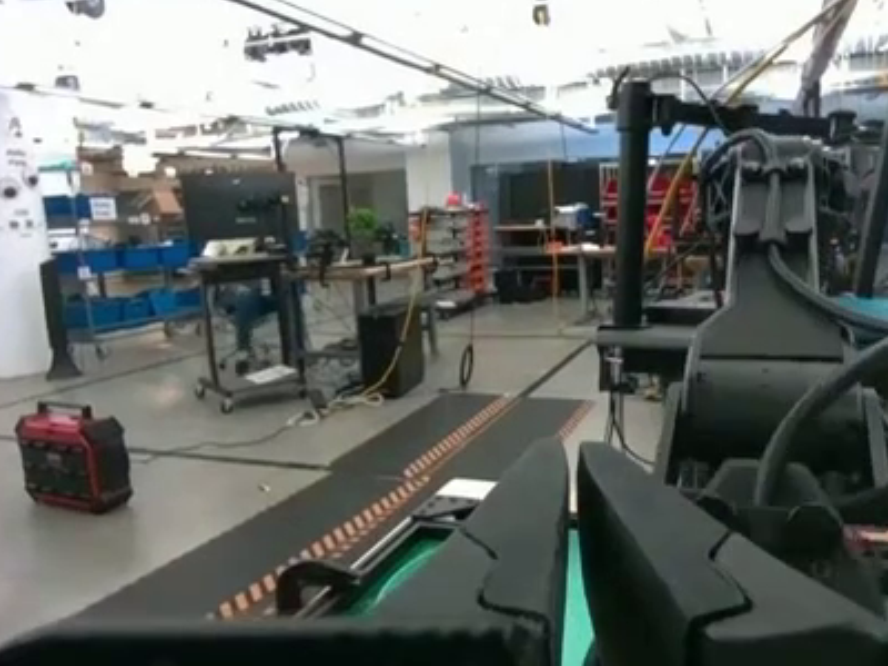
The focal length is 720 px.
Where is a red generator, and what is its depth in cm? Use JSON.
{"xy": [69, 440], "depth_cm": 304.7}
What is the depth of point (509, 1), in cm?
536.5
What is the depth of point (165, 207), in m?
5.488
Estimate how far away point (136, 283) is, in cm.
549.7
